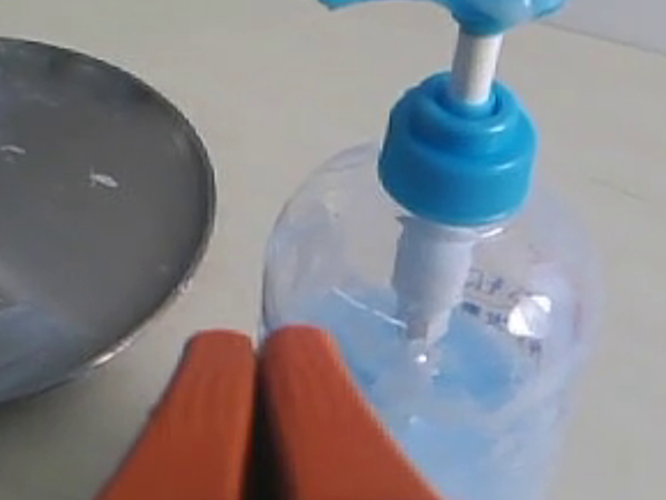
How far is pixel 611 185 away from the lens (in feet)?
1.986

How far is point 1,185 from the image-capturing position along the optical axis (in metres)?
0.553

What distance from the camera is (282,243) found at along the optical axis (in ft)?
0.966

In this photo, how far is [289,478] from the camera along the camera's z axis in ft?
0.301

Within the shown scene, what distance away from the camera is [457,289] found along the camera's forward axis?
27.8cm

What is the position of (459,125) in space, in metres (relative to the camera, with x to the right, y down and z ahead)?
(0.029, -0.028, 0.257)

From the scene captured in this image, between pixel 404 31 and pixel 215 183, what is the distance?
0.187 meters

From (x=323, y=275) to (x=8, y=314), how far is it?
253mm

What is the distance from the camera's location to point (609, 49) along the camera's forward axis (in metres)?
0.700

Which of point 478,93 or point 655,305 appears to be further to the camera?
point 655,305

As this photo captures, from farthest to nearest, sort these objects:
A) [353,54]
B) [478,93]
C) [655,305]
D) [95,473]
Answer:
[353,54] → [655,305] → [95,473] → [478,93]

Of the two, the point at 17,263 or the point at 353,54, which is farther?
the point at 353,54

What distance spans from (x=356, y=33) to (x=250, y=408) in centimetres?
60.3

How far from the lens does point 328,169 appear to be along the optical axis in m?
0.301

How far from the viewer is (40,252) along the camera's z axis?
0.524 meters

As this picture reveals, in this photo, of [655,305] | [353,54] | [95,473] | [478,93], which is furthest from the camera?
[353,54]

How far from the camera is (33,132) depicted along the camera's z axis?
0.582m

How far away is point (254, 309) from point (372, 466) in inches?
16.76

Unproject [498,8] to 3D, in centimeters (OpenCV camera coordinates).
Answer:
(3.4, -4.9, 22.9)

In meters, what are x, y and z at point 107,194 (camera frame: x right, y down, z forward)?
(-0.111, -0.027, 0.555)

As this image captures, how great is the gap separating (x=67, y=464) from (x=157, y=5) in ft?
1.096

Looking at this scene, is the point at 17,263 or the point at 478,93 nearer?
the point at 478,93

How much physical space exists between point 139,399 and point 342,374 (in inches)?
14.85
